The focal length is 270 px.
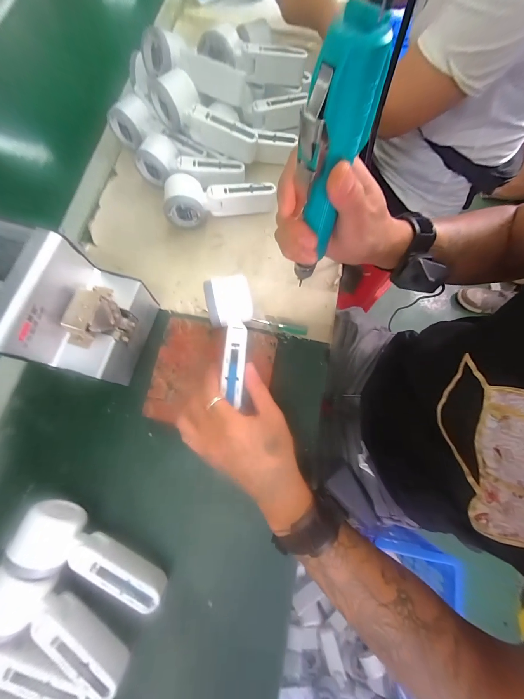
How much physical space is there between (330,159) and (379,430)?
410mm

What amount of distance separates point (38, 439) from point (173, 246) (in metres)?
0.32

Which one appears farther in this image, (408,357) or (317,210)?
(408,357)

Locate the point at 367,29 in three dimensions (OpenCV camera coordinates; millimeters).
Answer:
(51, -154, 130)

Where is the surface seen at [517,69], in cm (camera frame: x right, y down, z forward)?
(36.0, -39.4, 38.1)

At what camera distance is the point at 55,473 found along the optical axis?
0.34 meters

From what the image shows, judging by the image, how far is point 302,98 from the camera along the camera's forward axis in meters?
0.45

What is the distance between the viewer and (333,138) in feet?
0.55

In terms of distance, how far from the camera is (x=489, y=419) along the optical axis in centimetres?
23.9

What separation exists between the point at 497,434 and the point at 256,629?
33.5 centimetres

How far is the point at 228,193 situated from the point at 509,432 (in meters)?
0.43

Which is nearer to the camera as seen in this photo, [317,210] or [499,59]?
[317,210]

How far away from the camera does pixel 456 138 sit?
507 millimetres

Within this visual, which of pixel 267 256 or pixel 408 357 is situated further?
pixel 408 357

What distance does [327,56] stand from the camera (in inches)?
5.49

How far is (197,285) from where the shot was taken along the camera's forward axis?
0.41 meters

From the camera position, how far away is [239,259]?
41.5 centimetres

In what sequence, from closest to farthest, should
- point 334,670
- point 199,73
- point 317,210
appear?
point 317,210 → point 199,73 → point 334,670

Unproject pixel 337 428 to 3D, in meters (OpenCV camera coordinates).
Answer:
(0.135, 0.142, 0.485)

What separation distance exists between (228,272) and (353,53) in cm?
29.5

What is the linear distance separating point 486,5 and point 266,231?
14.45 inches

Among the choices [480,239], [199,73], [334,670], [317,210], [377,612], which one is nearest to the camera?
[317,210]

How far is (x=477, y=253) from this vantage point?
31.8 centimetres
